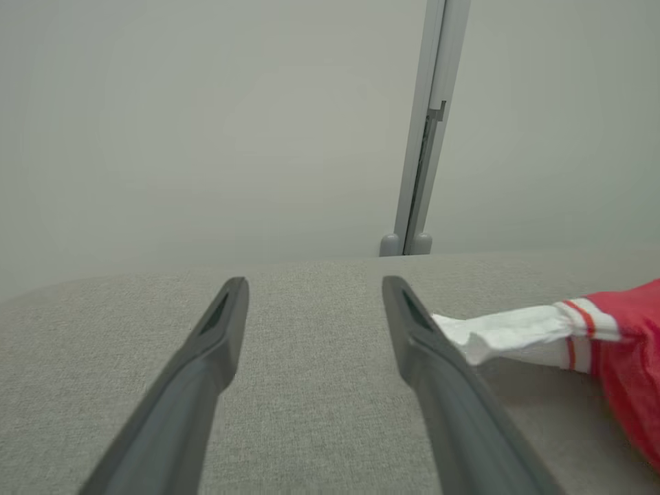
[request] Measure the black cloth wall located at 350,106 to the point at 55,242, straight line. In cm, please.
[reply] Not in frame.
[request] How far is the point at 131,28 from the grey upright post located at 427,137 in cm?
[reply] Approx. 52.5 cm.
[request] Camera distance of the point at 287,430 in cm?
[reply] Approx. 19.4 cm.
